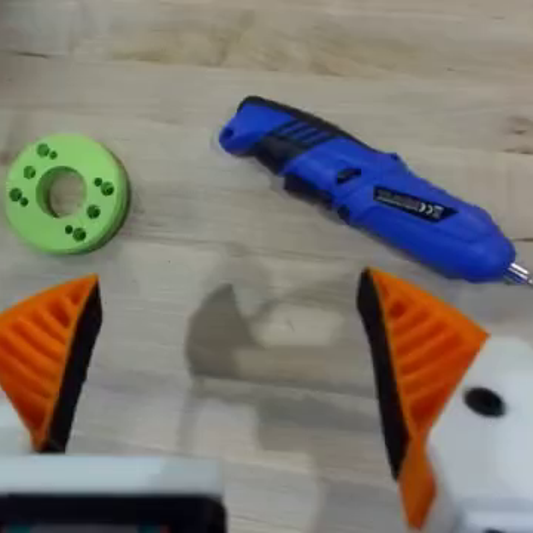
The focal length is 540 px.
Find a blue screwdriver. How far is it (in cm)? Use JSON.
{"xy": [370, 187], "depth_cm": 34.2}
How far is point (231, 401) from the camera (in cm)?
38.2
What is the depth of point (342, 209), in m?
0.353
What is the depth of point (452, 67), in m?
0.383
